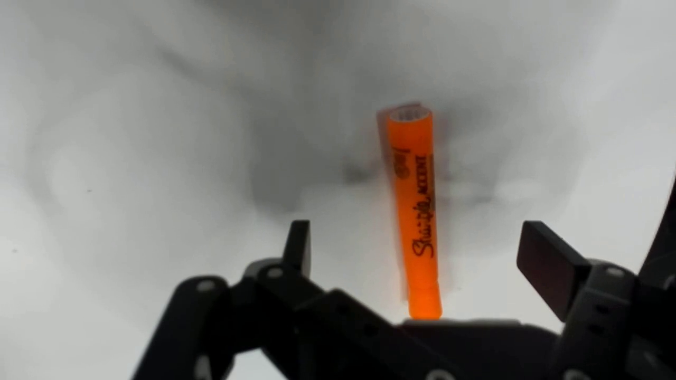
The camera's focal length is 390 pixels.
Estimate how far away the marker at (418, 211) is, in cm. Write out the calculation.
Physical span ≈ 1.6 cm
Edge pixels: (397, 213), (435, 211)
Span in pixels = √((435 − 397)² + (213 − 211)²) = 38 px
Distance from the camera = focal length × physical span ÷ span in pixels = 390 × 1.6 ÷ 38 = 16.4 cm
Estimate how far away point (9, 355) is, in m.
0.216
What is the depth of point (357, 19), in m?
0.142
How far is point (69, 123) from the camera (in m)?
0.153
